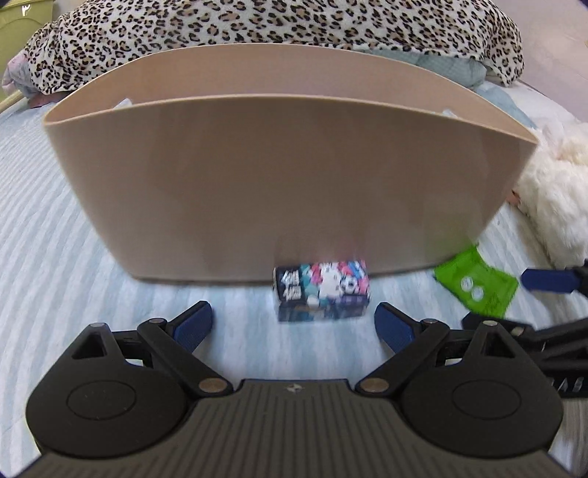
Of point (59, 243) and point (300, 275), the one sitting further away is point (59, 243).
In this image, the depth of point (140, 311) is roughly 14.2 cm.
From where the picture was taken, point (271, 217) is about 11.7 cm away.
